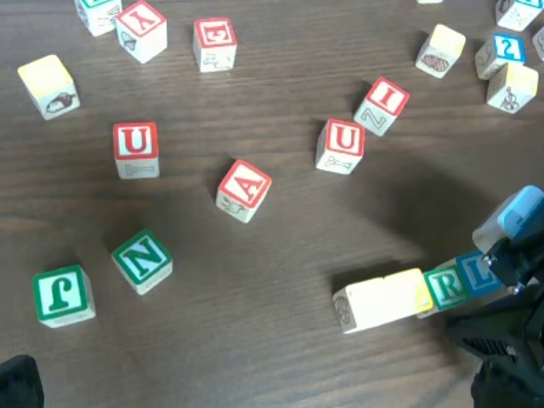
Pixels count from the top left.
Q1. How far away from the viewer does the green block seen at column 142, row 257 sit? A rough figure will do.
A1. approx. 0.29 m

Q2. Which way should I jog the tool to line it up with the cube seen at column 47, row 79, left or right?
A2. left

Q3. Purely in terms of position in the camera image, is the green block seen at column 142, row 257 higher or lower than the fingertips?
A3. higher

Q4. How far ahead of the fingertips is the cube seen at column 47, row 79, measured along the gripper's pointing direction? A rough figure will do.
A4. approx. 0.27 m

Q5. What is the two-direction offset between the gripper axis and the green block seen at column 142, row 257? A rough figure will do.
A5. left 0.07 m / down 0.07 m

